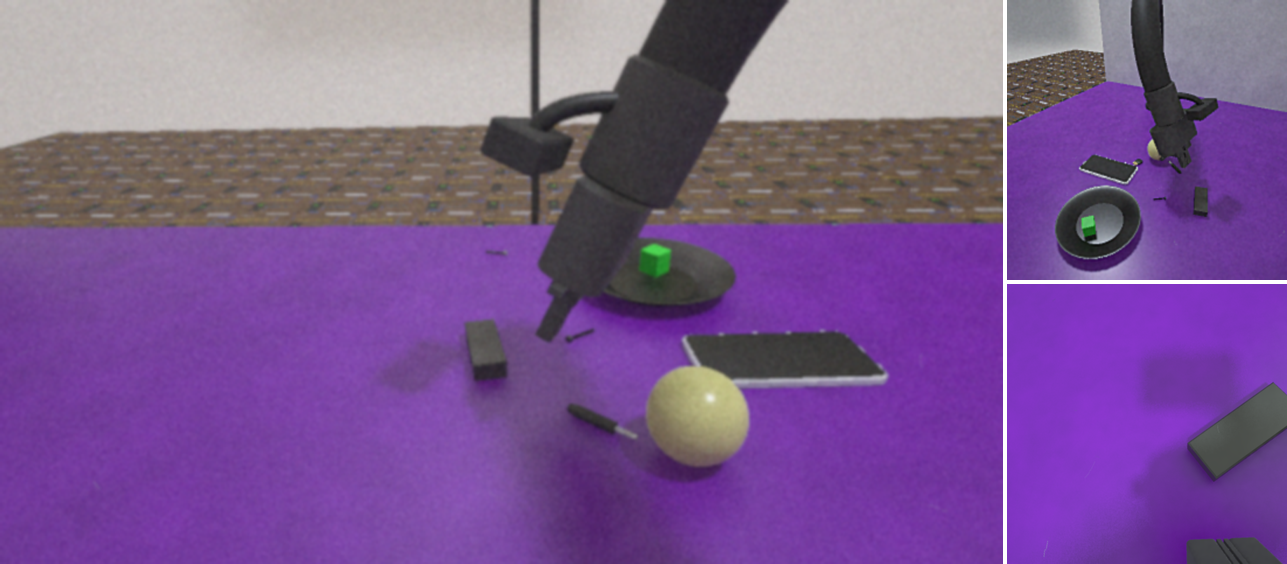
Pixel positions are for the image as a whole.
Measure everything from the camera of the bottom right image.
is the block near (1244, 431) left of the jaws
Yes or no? no
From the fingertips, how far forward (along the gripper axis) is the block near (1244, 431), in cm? 5.8 cm
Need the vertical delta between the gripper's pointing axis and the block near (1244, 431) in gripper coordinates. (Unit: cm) 5.1 cm up
